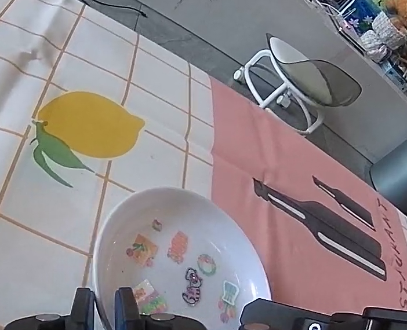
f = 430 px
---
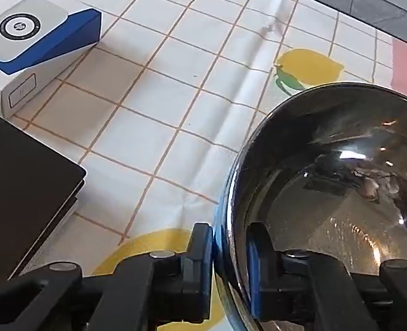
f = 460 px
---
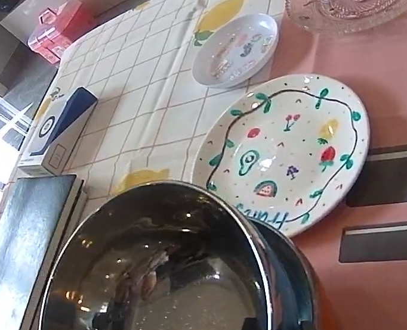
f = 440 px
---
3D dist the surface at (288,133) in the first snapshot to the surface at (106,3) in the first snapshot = 96 cm
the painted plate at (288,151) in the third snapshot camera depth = 33 cm
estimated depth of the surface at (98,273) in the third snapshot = 20 cm
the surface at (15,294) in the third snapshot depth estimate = 43 cm
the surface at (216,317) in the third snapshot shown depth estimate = 18 cm
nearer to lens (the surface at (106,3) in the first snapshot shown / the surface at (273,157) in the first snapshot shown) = the surface at (273,157) in the first snapshot shown
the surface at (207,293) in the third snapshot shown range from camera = 19 cm
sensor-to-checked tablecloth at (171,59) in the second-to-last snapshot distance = 39 cm
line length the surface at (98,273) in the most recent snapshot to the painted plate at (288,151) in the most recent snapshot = 18 cm
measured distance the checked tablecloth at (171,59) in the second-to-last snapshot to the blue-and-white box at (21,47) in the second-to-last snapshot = 13 cm
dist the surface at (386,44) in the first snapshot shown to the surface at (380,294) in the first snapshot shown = 139 cm
